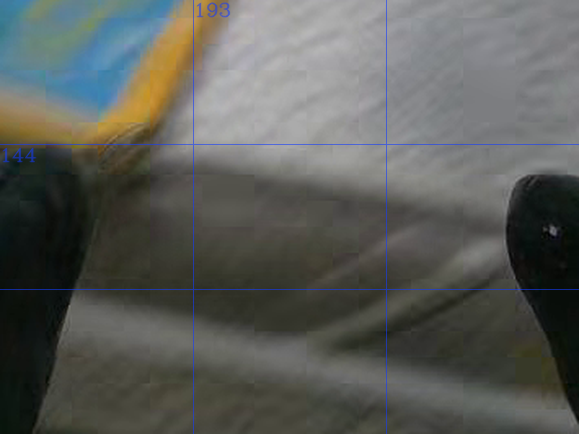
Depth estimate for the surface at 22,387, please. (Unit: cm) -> Relative to the camera, the surface at 22,387 sits at a depth of 7.8 cm.
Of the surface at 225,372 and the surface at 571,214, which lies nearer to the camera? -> Of the surface at 225,372 and the surface at 571,214, the shallower in depth is the surface at 571,214.
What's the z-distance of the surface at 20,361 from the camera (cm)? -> Along the camera's viewing axis, the surface at 20,361 is 7.6 cm out.
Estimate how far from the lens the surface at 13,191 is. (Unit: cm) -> Looking through the camera, the surface at 13,191 is about 7.9 cm away.
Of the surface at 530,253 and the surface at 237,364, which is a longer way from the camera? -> In terms of distance to the camera, between the surface at 530,253 and the surface at 237,364 the larger belongs to the surface at 237,364.
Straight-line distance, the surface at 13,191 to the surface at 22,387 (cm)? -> Measured in 3D, the distance from the surface at 13,191 to the surface at 22,387 is 2.3 cm.
